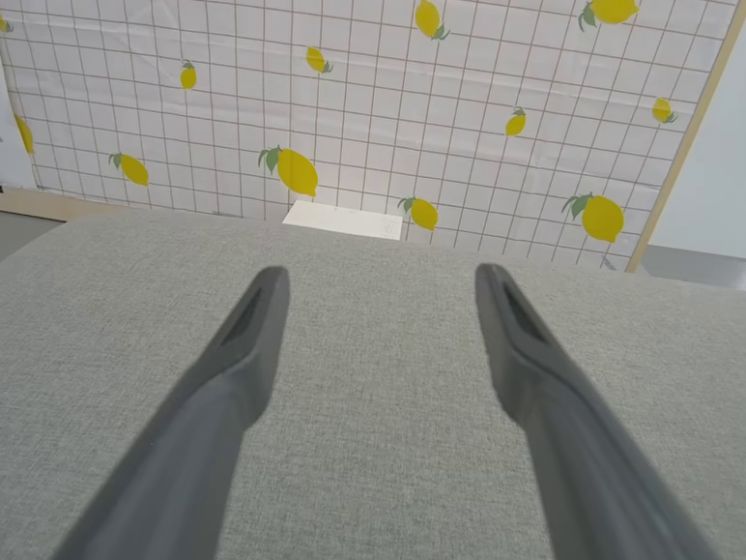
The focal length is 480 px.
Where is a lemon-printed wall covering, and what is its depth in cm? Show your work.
Pixel: (444, 81)
Edge pixels: (9, 24), (691, 114)
Apparent span = sqrt((691 - 9)^2 + (114 - 24)^2) = 688 px
Physical span: about 116.8 cm
Distance = focal length * physical span / apparent span = 480 * 116.8 / 688 = 81.5 cm
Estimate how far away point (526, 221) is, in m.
0.884
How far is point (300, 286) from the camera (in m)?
0.335
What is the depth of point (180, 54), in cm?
81.6
